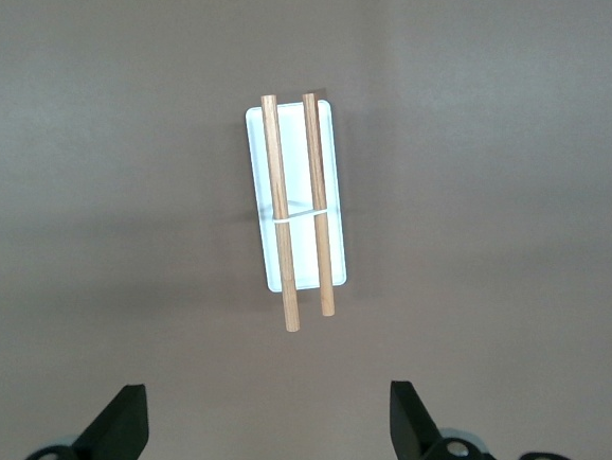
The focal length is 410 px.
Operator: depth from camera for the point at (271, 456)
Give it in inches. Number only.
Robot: 23.8
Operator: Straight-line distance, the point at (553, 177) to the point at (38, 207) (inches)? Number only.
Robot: 26.5
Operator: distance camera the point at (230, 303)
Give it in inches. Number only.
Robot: 21.9
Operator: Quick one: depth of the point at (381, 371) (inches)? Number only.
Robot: 23.1
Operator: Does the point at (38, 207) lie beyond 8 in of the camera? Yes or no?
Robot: Yes.
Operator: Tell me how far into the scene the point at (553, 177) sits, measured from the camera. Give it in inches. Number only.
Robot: 21.4
